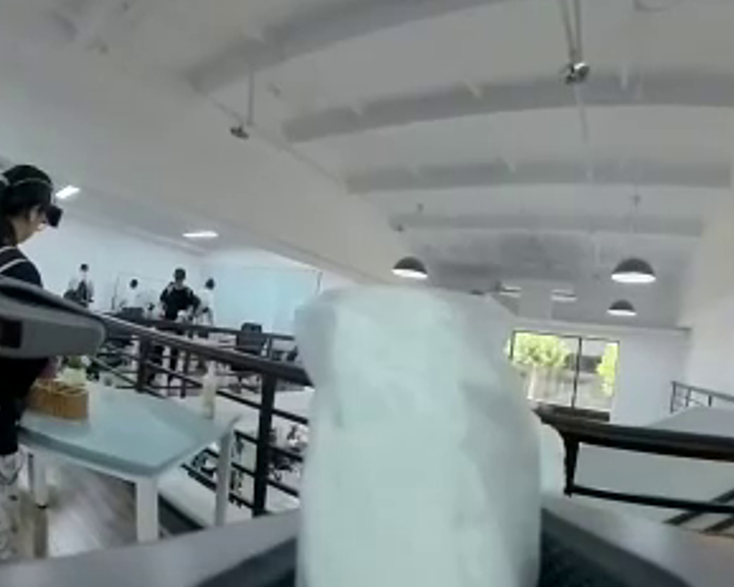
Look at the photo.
- Need depth of the spot at column 140, row 461 from the camera. Roughly is fine.
- Approx. 1.1 m.
- Tell me the distance between the camera and the spot at column 636, row 202. Roughly is fine.
- Approx. 4.1 m.
- Work out how far the spot at column 557, row 125 is from the camera's viewpoint. Roughly is fine.
- Approx. 3.7 m.
- distance camera the spot at column 443, row 85
Roughly is fine.
- Approx. 3.6 m.
- Range to the spot at column 648, row 77? Roughly is fine.
- Approx. 2.6 m.
- What's the camera's distance to the spot at column 618, row 227? Roughly is fine.
- Approx. 5.0 m.
- Report the depth value at the spot at column 493, row 13. Roughly is fine.
- Approx. 2.5 m.
- I'm wondering how far the spot at column 140, row 461 is from the spot at column 557, row 125. Roughly is fine.
- Approx. 4.5 m.
